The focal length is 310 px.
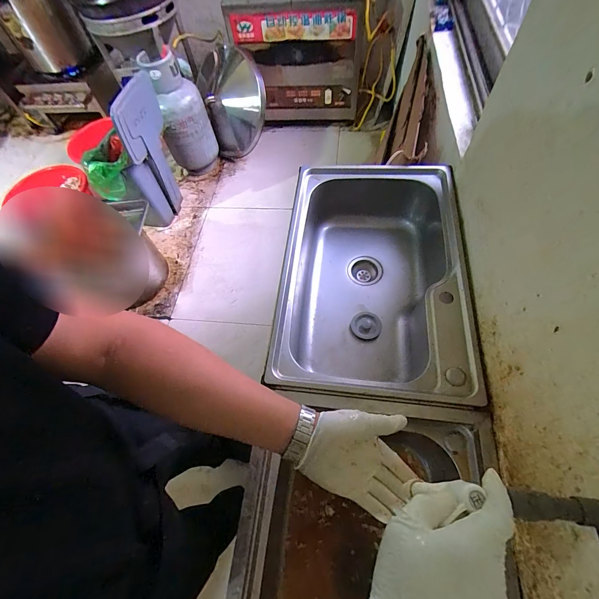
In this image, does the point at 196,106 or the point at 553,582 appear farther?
the point at 196,106

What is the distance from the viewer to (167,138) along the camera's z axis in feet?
6.136

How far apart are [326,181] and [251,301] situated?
0.830m

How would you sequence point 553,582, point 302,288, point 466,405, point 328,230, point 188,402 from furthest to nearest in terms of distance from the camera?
1. point 328,230
2. point 302,288
3. point 466,405
4. point 553,582
5. point 188,402

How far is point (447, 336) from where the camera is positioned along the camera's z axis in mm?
662

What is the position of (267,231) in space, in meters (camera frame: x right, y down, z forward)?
(-0.189, -0.404, 1.812)

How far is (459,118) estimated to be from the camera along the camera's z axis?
965 millimetres

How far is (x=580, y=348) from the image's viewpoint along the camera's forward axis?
1.241 ft

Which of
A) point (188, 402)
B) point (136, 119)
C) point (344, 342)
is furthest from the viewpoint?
point (136, 119)

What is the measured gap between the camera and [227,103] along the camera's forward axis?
6.467 ft

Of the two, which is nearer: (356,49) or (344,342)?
(344,342)

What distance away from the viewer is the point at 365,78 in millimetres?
2060

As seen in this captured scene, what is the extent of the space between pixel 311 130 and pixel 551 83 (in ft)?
6.151

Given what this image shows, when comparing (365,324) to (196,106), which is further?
(196,106)

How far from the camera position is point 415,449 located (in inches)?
24.90

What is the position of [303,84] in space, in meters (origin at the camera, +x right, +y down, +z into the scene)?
(0.027, -1.411, 1.998)

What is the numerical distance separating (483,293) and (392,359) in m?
0.282

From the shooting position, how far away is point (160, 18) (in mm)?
1904

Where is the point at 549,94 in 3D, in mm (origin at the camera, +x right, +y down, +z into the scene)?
(401, -328, 488)

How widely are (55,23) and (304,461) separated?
289.2 cm

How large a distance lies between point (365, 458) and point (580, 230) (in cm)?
40.8

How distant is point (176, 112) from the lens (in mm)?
1762

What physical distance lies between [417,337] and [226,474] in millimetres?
950
